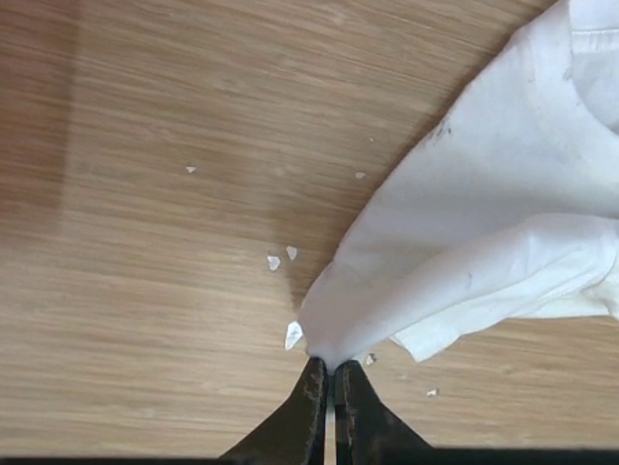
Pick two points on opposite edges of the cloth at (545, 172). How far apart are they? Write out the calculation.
True size ≈ 15.8 cm
Endpoints: (528, 25), (562, 317)
Apparent size = sqrt((562 - 528)^2 + (317 - 25)^2) = 294 px
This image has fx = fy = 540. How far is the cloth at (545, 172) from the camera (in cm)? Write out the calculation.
Distance = focal length * true size / apparent size = 540 * 15.8 / 294 = 29.0 cm
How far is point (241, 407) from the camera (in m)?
0.295
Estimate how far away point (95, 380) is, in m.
0.271
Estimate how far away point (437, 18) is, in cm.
25.7
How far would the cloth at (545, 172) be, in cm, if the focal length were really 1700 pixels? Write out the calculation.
Distance = focal length * true size / apparent size = 1700 * 15.8 / 294 = 91.4 cm
